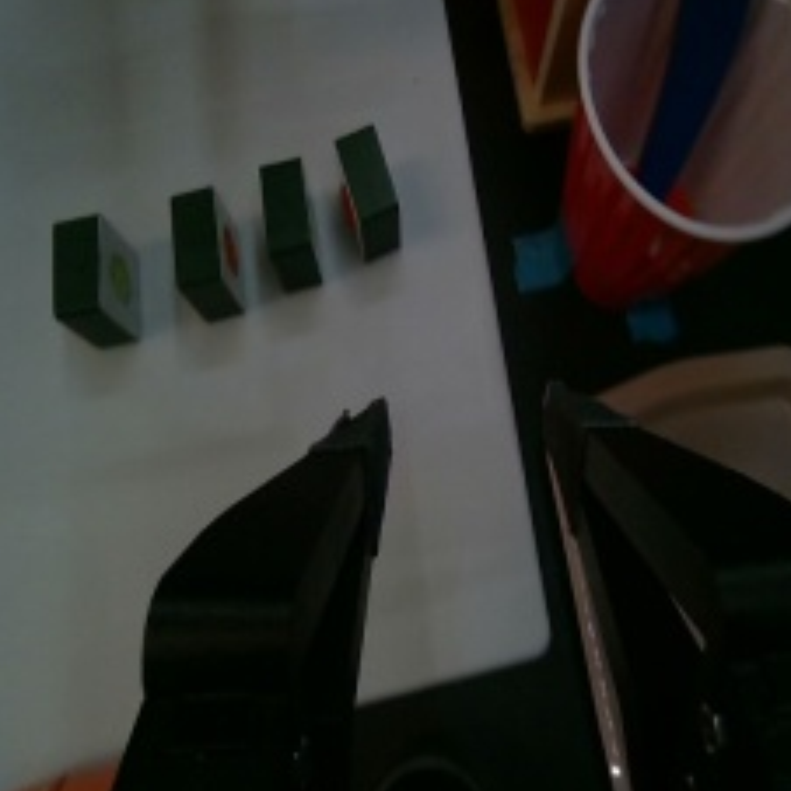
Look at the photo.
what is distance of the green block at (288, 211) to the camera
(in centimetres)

about 26.1 cm

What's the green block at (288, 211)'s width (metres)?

about 0.020 m

